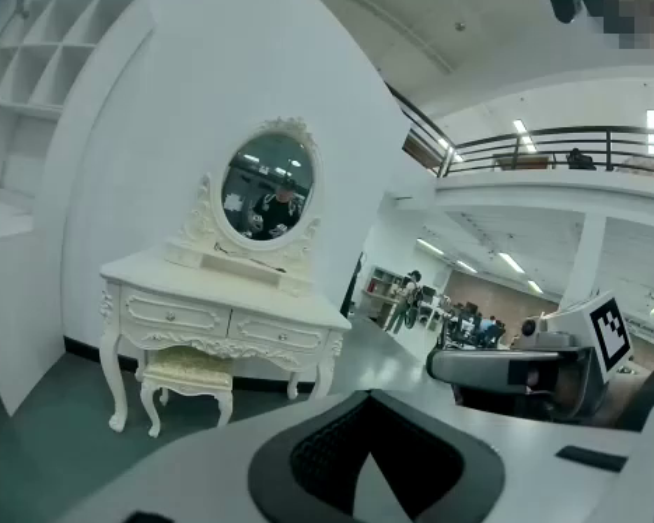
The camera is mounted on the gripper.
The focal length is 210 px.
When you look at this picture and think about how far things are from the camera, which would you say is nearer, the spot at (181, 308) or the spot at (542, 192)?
the spot at (181, 308)
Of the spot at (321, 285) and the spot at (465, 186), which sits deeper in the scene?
the spot at (465, 186)
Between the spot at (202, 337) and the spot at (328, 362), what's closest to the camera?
the spot at (202, 337)
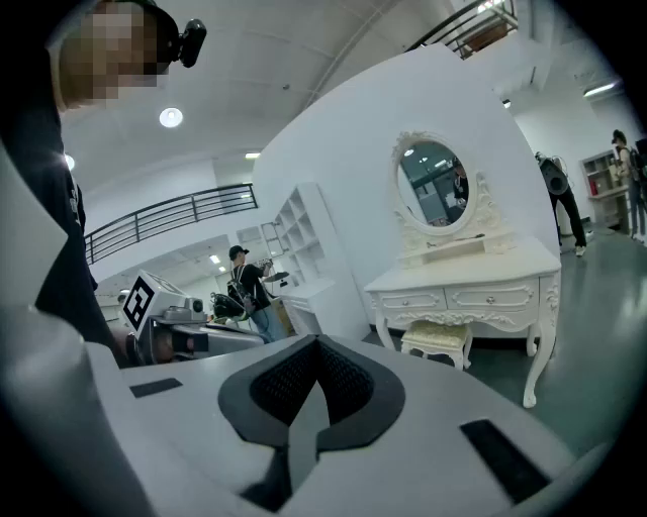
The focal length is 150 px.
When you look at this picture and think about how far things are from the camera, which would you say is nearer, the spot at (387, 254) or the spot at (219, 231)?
the spot at (387, 254)
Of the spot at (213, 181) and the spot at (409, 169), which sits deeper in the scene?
the spot at (213, 181)
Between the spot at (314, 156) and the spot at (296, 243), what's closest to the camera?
the spot at (314, 156)
